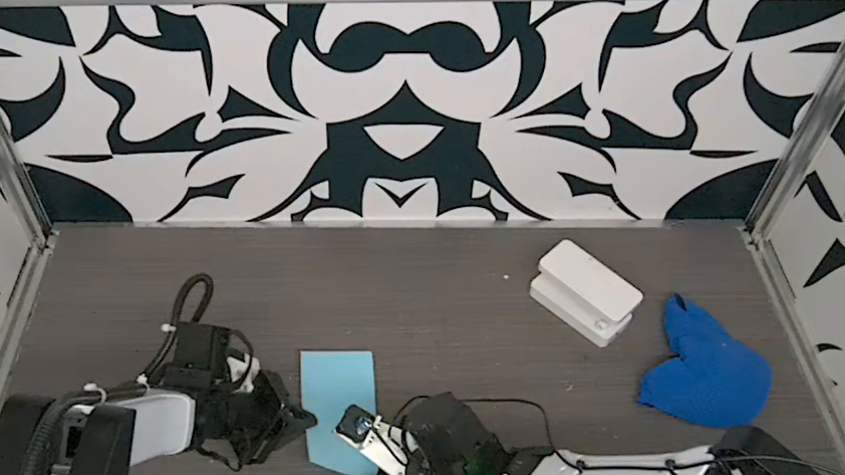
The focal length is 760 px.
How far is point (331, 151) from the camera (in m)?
1.18
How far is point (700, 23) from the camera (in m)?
1.02
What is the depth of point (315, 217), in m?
1.28
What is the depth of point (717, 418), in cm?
101.5
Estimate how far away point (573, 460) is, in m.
0.66
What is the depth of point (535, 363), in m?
1.08
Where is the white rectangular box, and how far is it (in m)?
(587, 295), 1.071 m
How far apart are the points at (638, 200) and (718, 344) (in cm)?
30.6
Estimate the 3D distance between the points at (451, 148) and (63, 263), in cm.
65.5
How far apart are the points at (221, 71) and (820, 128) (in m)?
0.87
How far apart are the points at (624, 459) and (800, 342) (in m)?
0.71
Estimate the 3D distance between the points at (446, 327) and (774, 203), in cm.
58.8
